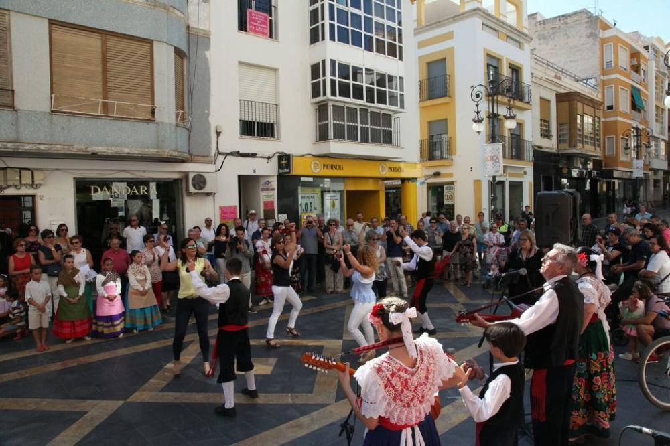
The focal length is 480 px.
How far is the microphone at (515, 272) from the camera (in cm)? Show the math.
Opposite edges: (501, 274), (527, 272)
Actual span across the line of sight ≈ 30.3 cm
Span in pixels = sqrt((527 - 501)^2 + (274 - 272)^2) = 26 px
Distance = focal length * actual span / span in pixels = 480 * 30.3 / 26 = 559.4 cm
